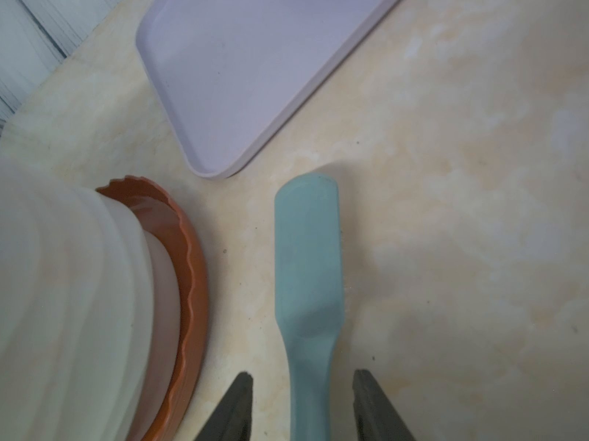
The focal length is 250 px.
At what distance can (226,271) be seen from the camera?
0.512 feet

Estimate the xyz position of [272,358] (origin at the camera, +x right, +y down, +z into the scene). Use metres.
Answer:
(-0.011, 0.067, 0.127)

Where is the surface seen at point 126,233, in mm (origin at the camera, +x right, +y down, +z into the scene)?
(-97, 7, 146)

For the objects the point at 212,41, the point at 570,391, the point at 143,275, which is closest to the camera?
the point at 570,391

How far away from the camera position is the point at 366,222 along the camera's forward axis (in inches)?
4.79

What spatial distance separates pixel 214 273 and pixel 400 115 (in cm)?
13.8

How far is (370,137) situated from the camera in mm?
133

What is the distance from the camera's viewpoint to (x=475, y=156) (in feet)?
0.349

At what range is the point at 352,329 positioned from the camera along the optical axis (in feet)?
0.363

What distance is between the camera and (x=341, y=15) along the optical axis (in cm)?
16.0

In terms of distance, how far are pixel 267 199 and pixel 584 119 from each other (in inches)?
5.64

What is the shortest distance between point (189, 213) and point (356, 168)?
0.126 meters

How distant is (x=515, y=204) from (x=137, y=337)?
0.178 metres

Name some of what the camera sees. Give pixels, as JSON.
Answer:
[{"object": "brown saucer", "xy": [190, 267]}]

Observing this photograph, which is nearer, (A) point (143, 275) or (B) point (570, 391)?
(B) point (570, 391)

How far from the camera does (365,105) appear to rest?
13.9 cm

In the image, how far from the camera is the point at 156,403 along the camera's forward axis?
0.132 m

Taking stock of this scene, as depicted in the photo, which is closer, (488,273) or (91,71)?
(488,273)
